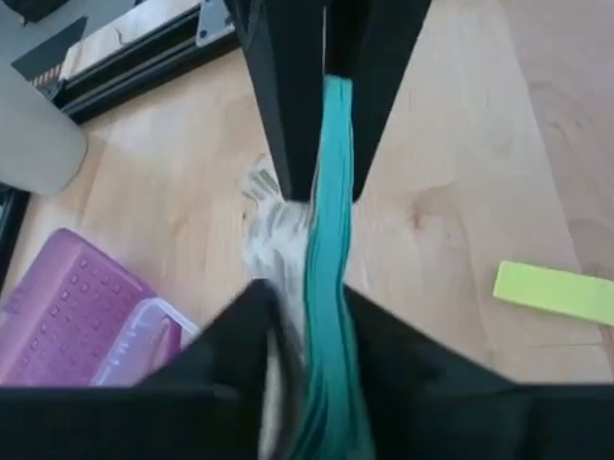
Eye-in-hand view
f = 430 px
Operator: Left of the end effector or right of it, where's the small yellow eraser @ (544, 288)?
Robot: right
Operator: Left of the end effector or right of it, where's the white plant pot @ (1, 135)?
Robot: left
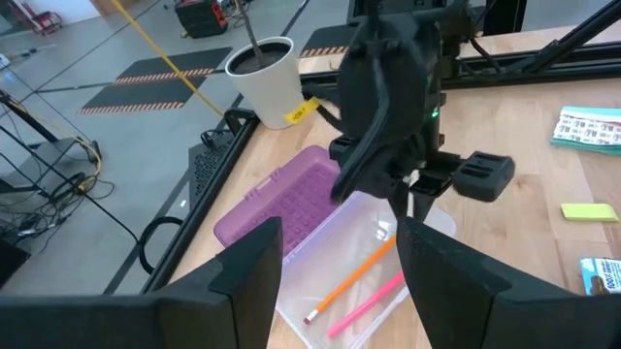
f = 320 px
Operator: Left of the end effector or right of it, where's the tiny yellow eraser @ (598, 212)?
Robot: right
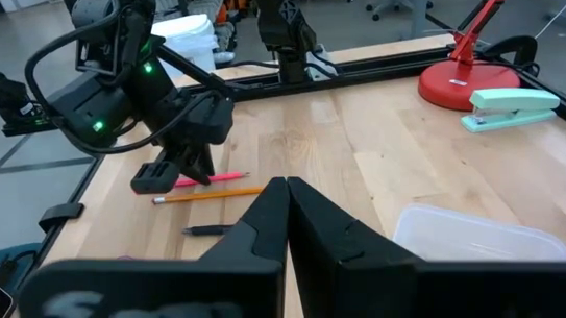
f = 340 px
Operator: Left of the end effector or right of it, where's the black pen @ (198, 229)?
Robot: left
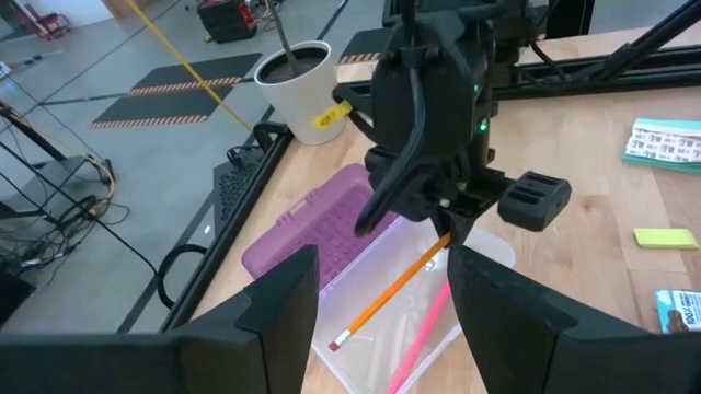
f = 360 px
Operator: Left of the end effector or right of it, where's the pink pencil @ (412, 355)?
Robot: right
